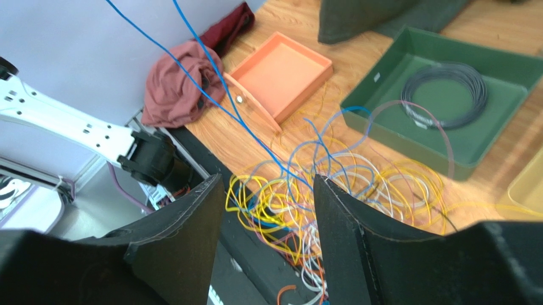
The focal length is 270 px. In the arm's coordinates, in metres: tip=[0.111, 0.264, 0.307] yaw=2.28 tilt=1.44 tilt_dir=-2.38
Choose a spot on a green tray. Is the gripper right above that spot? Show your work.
Green tray: at (510, 70)
Going straight down, the gripper lands at: (348, 265)
Error right in the image: about 0.270 m
Error up in the image: about 0.240 m
Image right, in the arm's axes = (cos(yaw), sin(yaw)) = (cos(2.28), sin(2.28)) = (-0.651, 0.759)
Image up, in the arm's axes = (-sin(yaw), cos(yaw)) = (-0.759, -0.651)
Move = error right * image right + error up * image up = 0.270 * (-0.651, 0.759) + 0.240 * (-0.759, -0.651) = (-0.358, 0.049) m
Target = tip + move = (0.111, 0.264) + (-0.358, 0.049) = (-0.247, 0.313) m
Distance to move = sqrt((-0.358)^2 + 0.049^2) = 0.361 m
Lined up (within 0.02 m)? 0.361 >= 0.02, so no
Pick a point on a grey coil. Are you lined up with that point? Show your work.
Grey coil: at (453, 71)
Going straight down, the gripper lands at: (348, 265)
Error right in the image: about 0.213 m
Error up in the image: about 0.279 m
Image right, in the arm's axes = (cos(yaw), sin(yaw)) = (cos(2.28), sin(2.28)) = (-0.651, 0.759)
Image up, in the arm's axes = (-sin(yaw), cos(yaw)) = (-0.759, -0.651)
Move = error right * image right + error up * image up = 0.213 * (-0.651, 0.759) + 0.279 * (-0.759, -0.651) = (-0.350, -0.020) m
Target = tip + move = (0.111, 0.264) + (-0.350, -0.020) = (-0.239, 0.244) m
Distance to move = sqrt((-0.350)^2 + (-0.020)^2) = 0.351 m
Lined up (within 0.02 m)? 0.351 >= 0.02, so no
